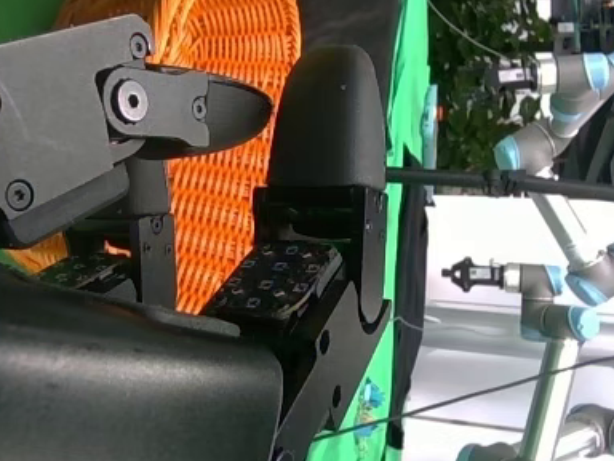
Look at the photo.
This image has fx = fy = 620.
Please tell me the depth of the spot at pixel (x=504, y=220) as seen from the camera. 2.21 m
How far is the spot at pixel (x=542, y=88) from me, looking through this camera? 1.29 m
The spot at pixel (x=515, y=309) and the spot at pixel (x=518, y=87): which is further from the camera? the spot at pixel (x=515, y=309)
